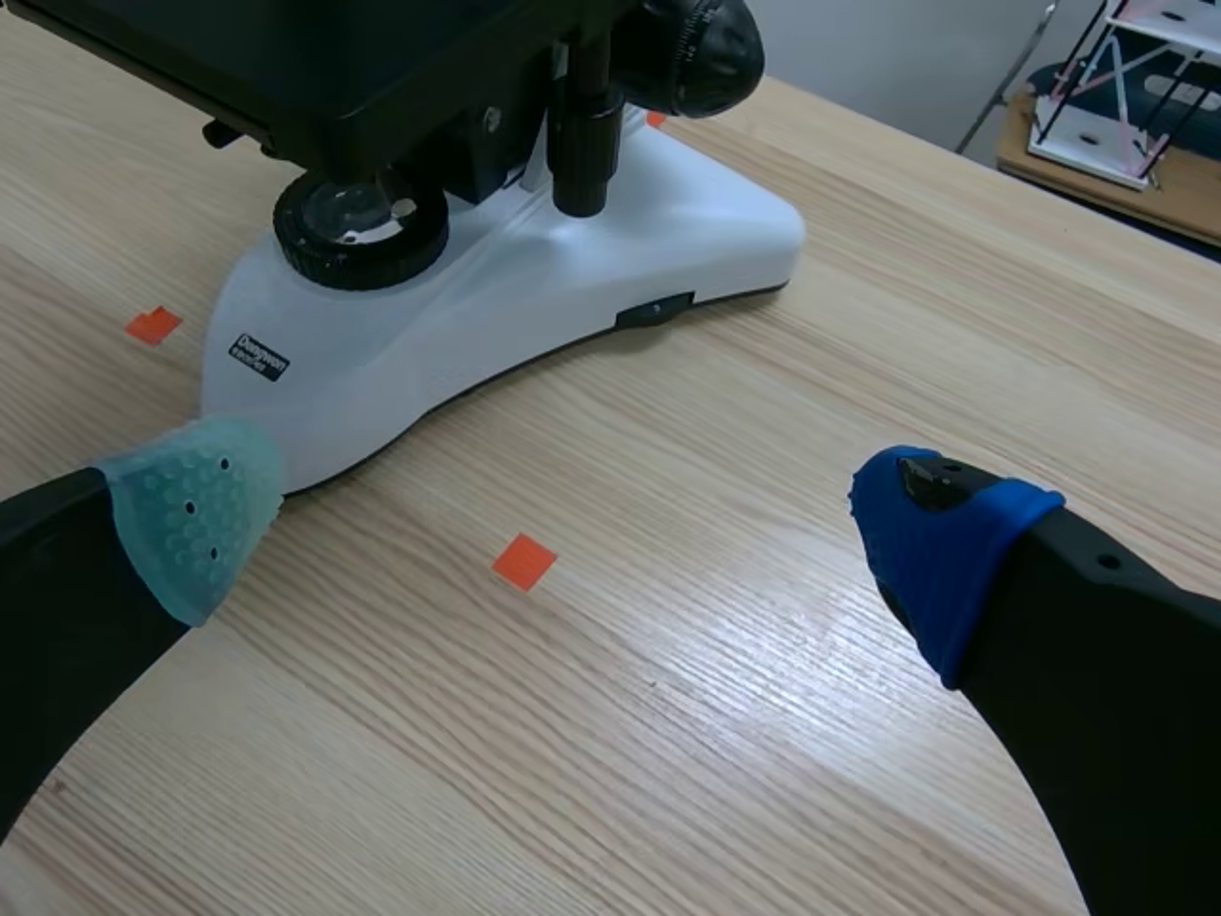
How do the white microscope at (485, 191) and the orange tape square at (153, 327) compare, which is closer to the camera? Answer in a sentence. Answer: Pretty sure it's the white microscope.
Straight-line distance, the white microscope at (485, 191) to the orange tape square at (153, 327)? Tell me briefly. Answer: ~17.9 cm
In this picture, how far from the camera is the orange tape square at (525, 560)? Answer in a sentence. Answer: I'd estimate 30.5 cm.
